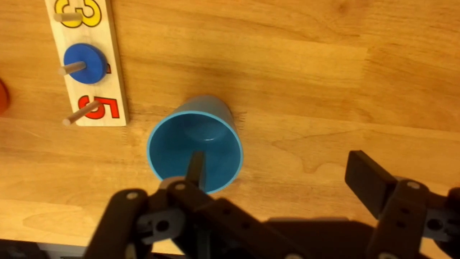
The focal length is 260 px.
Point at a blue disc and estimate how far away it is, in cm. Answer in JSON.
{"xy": [95, 67], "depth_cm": 25.1}
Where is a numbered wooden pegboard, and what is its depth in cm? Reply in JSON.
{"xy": [97, 36], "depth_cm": 24.9}
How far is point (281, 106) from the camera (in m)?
0.282
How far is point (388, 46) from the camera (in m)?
0.255
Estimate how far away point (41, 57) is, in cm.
26.7
